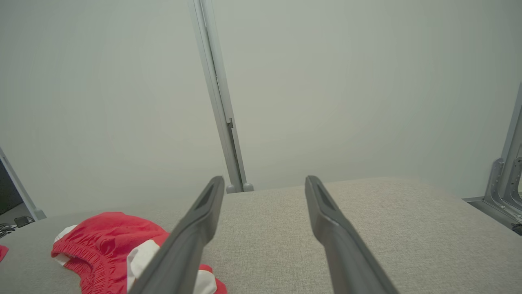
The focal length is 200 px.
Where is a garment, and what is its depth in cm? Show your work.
Pixel: (106, 232)
Endpoints: (80, 280), (127, 215)
Apparent size = sqrt((127 - 80)^2 + (280 - 215)^2) = 80 px
Physical size: about 11.5 cm
Depth = focal length * physical size / apparent size = 200 * 11.5 / 80 = 28.8 cm
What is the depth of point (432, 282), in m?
0.211
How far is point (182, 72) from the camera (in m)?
0.670
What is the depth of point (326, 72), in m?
0.643
